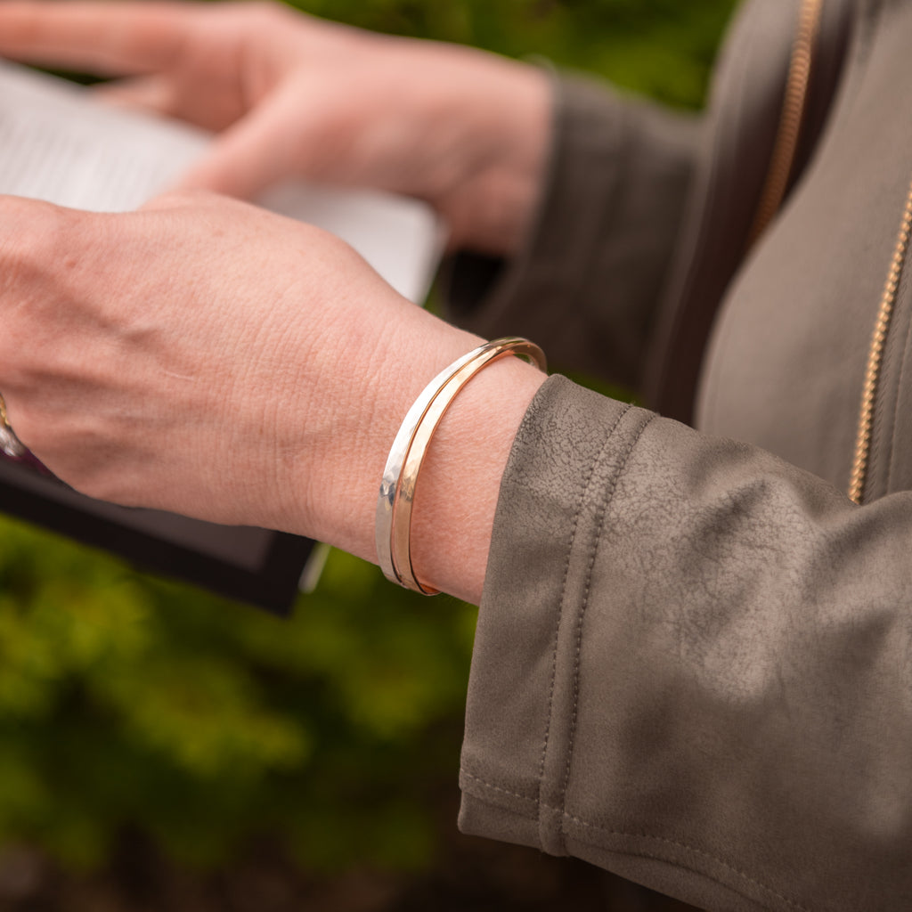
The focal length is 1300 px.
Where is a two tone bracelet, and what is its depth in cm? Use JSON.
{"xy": [418, 450], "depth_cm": 29.3}
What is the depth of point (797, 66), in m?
0.422
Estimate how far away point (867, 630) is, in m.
0.265
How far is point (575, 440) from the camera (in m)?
0.281
